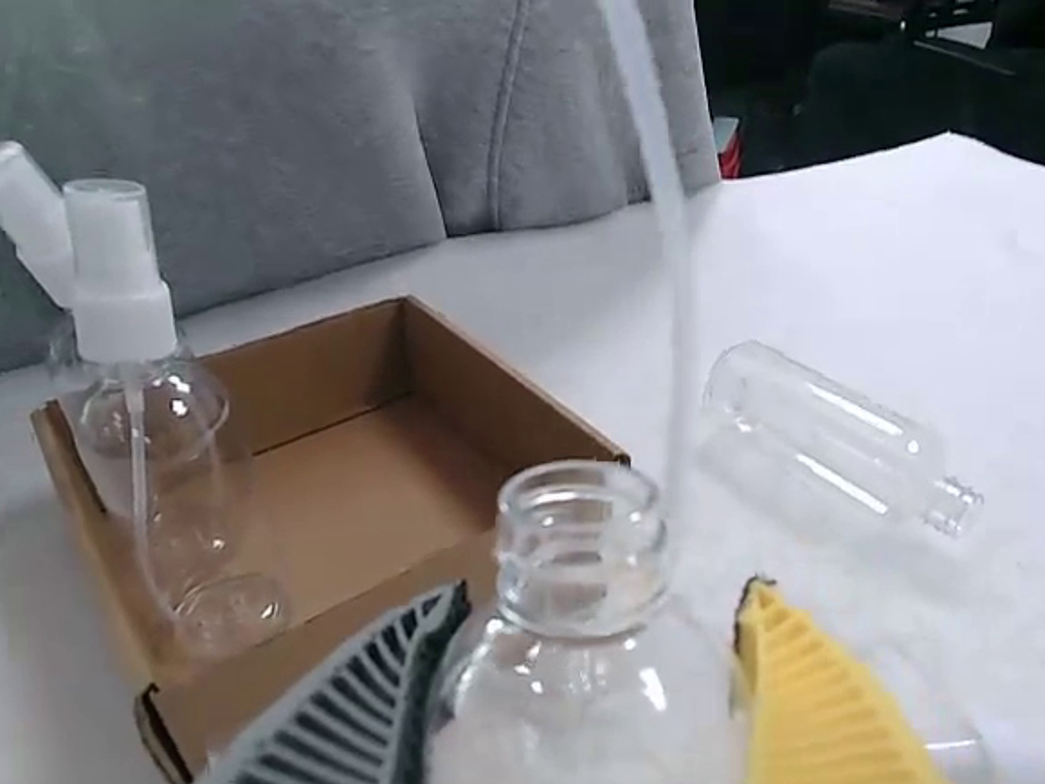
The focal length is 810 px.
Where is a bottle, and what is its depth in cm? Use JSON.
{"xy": [815, 442], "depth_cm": 35.4}
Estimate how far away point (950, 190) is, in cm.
58.2
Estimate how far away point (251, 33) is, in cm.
32.0
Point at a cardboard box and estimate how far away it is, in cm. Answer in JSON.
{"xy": [386, 428], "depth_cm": 36.6}
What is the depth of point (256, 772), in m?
0.080
